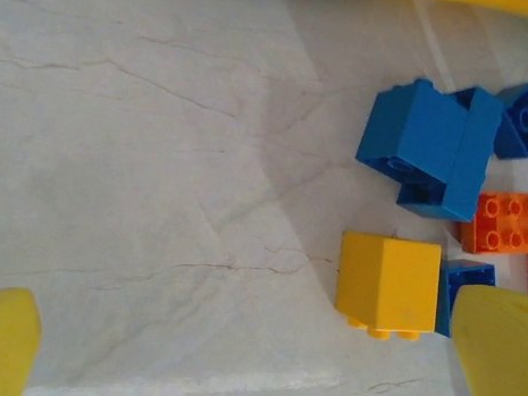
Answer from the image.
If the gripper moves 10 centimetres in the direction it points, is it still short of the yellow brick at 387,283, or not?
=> No
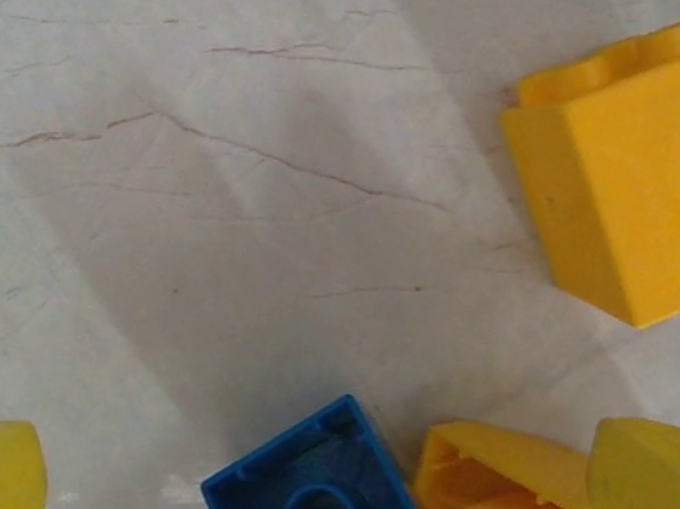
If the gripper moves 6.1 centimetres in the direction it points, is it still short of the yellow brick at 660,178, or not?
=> No
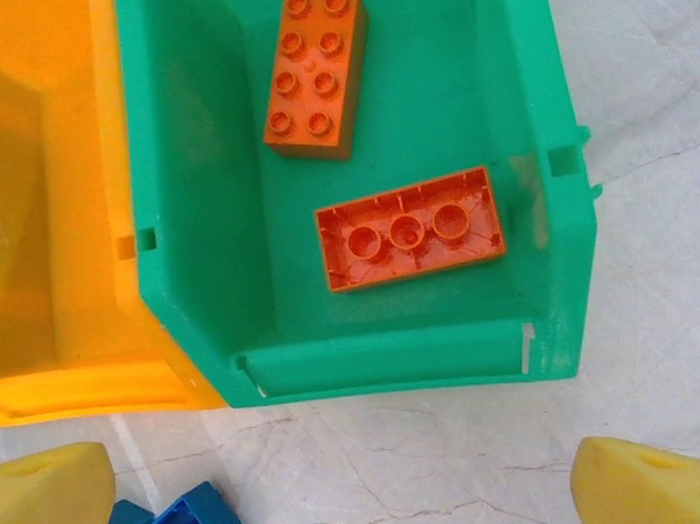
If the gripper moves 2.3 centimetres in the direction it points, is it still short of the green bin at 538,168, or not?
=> Yes
